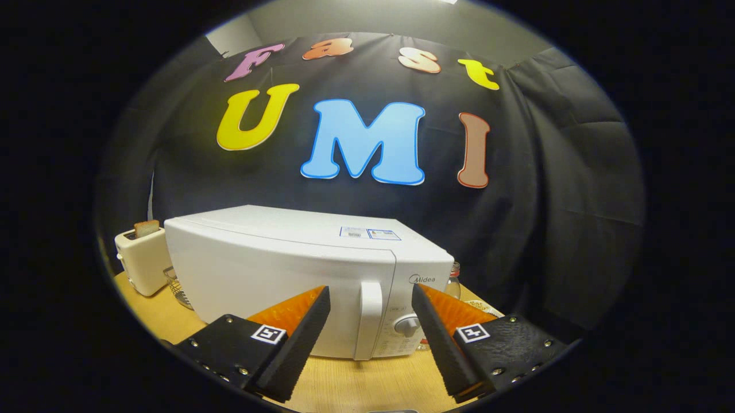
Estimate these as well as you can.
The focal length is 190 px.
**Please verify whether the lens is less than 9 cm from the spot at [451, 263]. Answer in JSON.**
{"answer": false}

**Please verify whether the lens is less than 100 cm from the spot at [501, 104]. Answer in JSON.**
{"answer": true}

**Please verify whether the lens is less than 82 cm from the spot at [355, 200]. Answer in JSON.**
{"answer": true}

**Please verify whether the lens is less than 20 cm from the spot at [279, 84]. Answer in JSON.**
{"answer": false}

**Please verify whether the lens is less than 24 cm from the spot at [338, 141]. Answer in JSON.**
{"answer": false}

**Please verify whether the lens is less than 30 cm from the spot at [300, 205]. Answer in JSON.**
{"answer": false}

